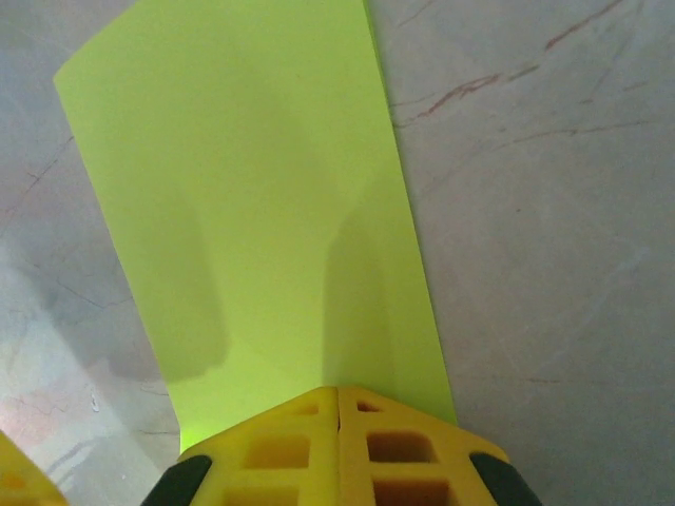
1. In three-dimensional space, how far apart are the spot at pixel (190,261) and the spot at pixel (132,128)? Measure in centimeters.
~3.7 cm
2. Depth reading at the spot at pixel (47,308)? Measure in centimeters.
~17.0 cm
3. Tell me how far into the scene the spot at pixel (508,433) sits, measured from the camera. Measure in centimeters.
~7.3 cm
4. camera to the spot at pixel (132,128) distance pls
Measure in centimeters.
~10.6 cm
